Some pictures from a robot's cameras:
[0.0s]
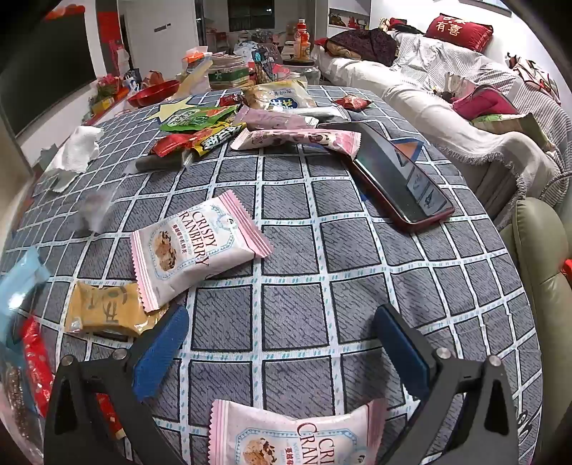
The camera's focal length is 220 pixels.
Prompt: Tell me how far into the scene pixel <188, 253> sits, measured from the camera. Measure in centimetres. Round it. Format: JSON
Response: {"result_cm": 11}

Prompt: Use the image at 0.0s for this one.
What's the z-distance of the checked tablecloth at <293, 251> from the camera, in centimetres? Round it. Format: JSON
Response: {"result_cm": 13}

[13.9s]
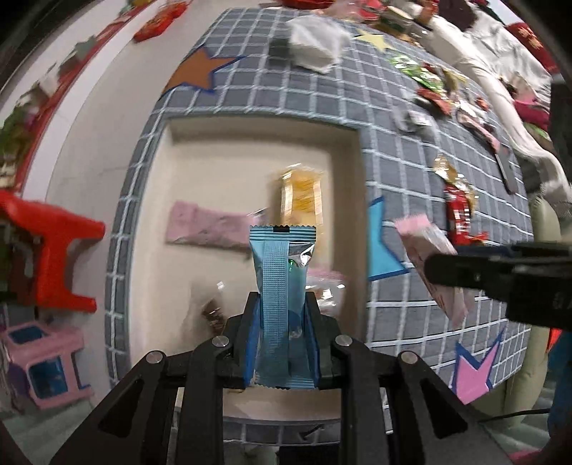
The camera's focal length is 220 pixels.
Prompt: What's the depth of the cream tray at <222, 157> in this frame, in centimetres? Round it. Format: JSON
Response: {"result_cm": 20}

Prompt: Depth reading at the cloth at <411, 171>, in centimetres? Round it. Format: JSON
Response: {"result_cm": 22}

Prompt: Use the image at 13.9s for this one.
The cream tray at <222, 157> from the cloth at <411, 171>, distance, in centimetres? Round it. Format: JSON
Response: {"result_cm": 22}

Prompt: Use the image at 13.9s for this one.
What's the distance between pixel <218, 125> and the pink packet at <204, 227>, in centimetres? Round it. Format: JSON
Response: {"result_cm": 11}

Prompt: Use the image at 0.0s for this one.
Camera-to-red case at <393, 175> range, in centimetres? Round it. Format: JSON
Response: {"result_cm": 17}

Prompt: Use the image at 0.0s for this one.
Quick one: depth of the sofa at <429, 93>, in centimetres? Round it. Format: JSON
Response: {"result_cm": 79}

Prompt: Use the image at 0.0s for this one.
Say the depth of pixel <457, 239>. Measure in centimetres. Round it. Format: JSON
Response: {"result_cm": 14}

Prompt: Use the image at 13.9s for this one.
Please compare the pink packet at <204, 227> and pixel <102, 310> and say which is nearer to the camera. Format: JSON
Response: {"result": "pink packet at <204, 227>"}

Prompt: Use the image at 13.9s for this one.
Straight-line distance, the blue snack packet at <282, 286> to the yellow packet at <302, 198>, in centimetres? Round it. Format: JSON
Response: {"result_cm": 10}

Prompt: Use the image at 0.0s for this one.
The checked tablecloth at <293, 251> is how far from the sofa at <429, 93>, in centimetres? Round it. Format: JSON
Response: {"result_cm": 134}

